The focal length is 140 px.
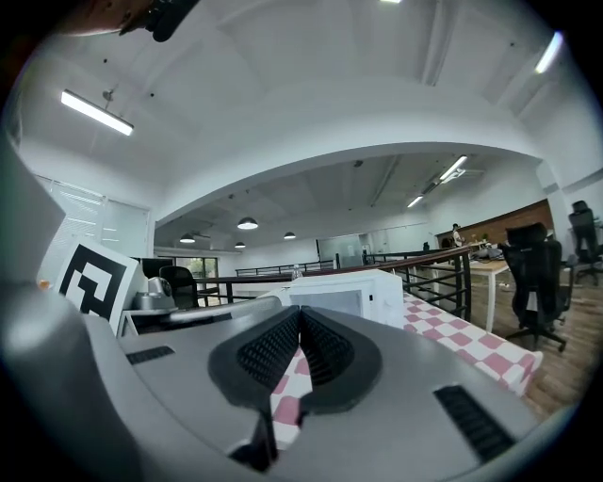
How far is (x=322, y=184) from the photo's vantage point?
394.1cm

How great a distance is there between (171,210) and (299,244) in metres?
4.384

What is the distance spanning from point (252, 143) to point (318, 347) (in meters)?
2.138

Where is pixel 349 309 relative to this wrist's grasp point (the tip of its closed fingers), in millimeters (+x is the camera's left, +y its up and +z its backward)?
(-260, -332, -598)

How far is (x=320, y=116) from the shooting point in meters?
1.425

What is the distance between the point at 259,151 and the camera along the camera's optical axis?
1.577m

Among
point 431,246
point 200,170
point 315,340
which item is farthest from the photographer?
point 431,246

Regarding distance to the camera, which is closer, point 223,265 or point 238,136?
point 238,136

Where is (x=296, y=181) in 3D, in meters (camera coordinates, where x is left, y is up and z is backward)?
(0.161, 1.551, -3.714)

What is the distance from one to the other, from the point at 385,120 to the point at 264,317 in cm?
206.1

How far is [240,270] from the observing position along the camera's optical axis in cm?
599.8

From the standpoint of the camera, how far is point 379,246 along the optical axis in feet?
16.639

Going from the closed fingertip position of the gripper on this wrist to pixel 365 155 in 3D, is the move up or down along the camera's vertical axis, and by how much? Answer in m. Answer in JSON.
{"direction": "up", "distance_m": 0.957}

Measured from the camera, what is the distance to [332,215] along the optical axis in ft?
17.884

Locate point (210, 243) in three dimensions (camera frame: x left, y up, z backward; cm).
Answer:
(376.7, -21.4, -527.2)

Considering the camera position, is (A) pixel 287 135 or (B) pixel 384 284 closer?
(B) pixel 384 284

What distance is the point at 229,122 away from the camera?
175.8cm

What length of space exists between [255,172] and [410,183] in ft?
15.254

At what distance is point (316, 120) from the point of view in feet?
4.705

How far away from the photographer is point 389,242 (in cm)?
480.7

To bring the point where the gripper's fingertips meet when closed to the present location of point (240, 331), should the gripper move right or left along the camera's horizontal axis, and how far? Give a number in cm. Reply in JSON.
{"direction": "left", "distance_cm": 2.6}

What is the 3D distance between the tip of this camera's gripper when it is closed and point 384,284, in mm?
449

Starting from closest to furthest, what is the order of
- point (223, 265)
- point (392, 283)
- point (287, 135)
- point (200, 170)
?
point (392, 283) → point (287, 135) → point (200, 170) → point (223, 265)

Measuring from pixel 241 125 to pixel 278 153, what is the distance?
37.28 inches

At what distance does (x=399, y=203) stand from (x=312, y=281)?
230.77 inches

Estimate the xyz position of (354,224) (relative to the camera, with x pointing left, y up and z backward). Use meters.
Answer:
(-2.018, 0.526, -5.281)
